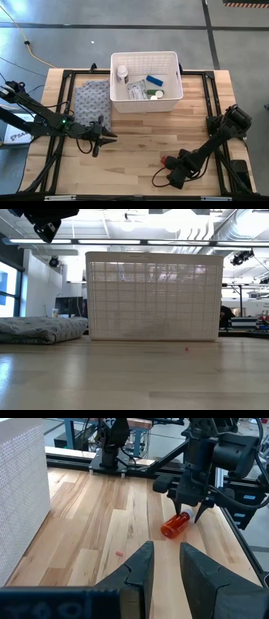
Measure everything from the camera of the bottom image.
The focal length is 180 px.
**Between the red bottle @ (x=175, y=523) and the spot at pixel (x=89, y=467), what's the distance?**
37.4cm

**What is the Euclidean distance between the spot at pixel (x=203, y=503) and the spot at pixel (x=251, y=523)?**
205.1cm

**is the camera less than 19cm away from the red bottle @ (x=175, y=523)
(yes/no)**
No

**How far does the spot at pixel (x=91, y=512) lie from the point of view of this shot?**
47.7cm

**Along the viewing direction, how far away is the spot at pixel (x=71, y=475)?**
62.5cm

